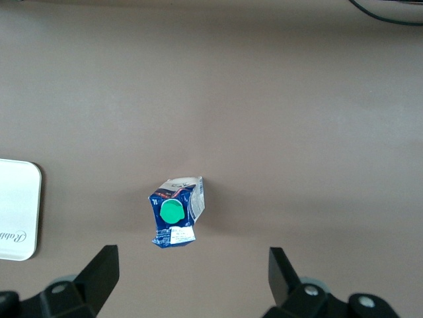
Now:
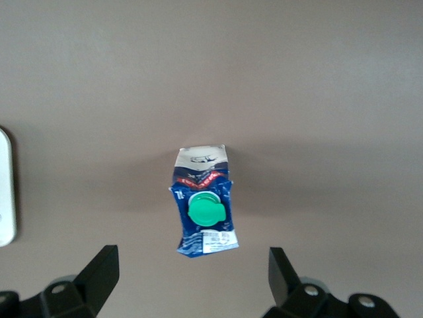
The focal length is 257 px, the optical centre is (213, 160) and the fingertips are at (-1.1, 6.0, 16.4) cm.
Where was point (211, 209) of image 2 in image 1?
[175, 210]
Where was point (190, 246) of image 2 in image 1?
[161, 239]
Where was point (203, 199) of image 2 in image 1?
[170, 204]
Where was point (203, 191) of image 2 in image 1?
[171, 199]
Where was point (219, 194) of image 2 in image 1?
[181, 201]
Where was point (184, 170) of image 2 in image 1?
[164, 190]
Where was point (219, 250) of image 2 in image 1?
[181, 241]
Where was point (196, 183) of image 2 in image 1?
[169, 197]
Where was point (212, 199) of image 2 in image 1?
[176, 204]
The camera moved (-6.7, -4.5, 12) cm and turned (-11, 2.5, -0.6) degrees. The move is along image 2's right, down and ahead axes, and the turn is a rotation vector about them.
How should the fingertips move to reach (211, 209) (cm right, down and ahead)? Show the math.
Match in image 1: (175, 210)
Lens distortion: small
With the camera's turn undone = (175, 210) rotated by (11, -2.5, 0.6) degrees = (164, 160)
Disparity in y = 160 - 209 = -49 px
Pixels from centre = 160 - 160 = 0 px
Depth = (focal length · move down - pixels from centre · move ahead) / disparity = (257 · (-4.5) - 0 · 12) / (-49) = (-1156.5 - 0) / (-49) = -1156.5 / (-49) = 23.6 cm
Right of the camera = (x - centre x) · depth / focal length = (211 - 213) · 23.6 / 257 = -0.2 cm
Down from the camera = (y - centre y) · depth / focal length = (209 - 160) · 23.6 / 257 = 4.5 cm
Offset = (right, down, depth) - fingertips = (-0.2, 4.5, 23.6) - (-1.1, 6.0, 16.4) = (0.9, -1.5, 7.2) cm
Between the fingers? no
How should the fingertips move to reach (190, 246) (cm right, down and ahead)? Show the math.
Match in image 1: (161, 239)
Lens distortion: small
With the camera's turn undone = (161, 239) rotated by (11, -2.5, 0.6) degrees = (151, 187)
Disparity in y = 187 - 246 = -59 px
Pixels from centre = 187 - 160 = 27 px
Depth = (focal length · move down - pixels from centre · move ahead) / disparity = (257 · (-4.5) - 27 · 12) / (-59) = (-1156.5 - 324) / (-59) = -1480.5 / (-59) = 25.1 cm
Right of the camera = (x - centre x) · depth / focal length = (190 - 213) · 25.1 / 257 = -2.2 cm
Down from the camera = (y - centre y) · depth / focal length = (246 - 160) · 25.1 / 257 = 8.4 cm
Offset = (right, down, depth) - fingertips = (-2.2, 8.4, 25.1) - (-1.1, 6.0, 16.4) = (-1.1, 2.4, 8.7) cm
Between the fingers? no
